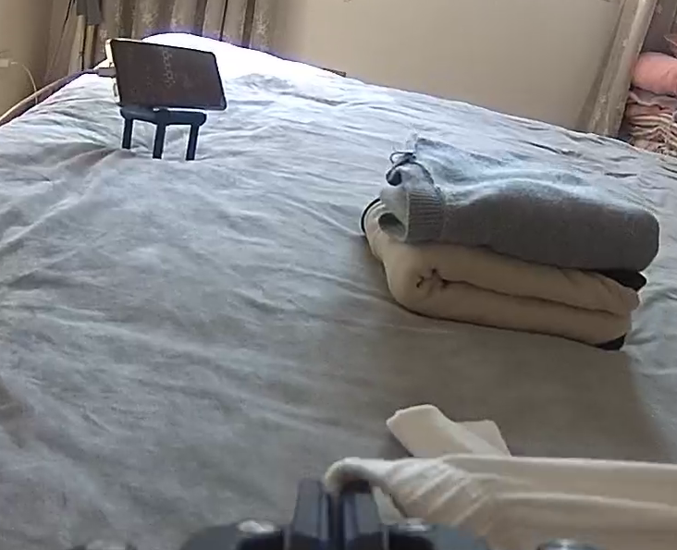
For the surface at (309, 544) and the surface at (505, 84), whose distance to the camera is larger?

the surface at (505, 84)

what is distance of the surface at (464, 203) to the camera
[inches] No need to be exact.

18 inches

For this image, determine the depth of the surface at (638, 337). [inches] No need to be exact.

21 inches

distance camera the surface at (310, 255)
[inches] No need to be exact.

21 inches

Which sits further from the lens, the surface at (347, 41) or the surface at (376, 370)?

the surface at (347, 41)

